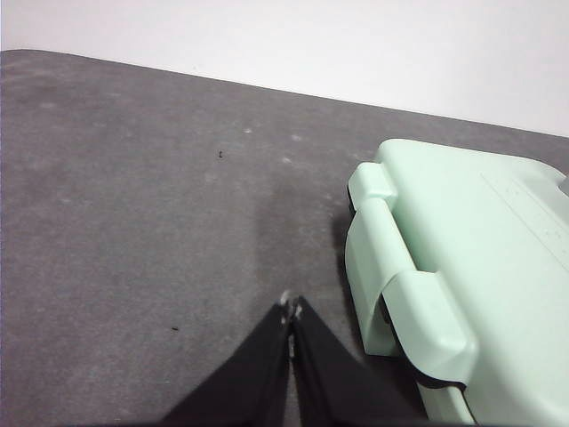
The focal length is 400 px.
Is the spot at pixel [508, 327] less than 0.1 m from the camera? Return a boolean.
false
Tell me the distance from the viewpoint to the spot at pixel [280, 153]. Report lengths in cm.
approximately 48.0 cm
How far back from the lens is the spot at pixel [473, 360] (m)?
approximately 0.173 m
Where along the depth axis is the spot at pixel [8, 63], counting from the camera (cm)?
approximately 56.0 cm
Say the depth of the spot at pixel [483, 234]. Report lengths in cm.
approximately 23.4 cm
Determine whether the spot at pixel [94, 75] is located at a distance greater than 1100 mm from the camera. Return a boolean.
false
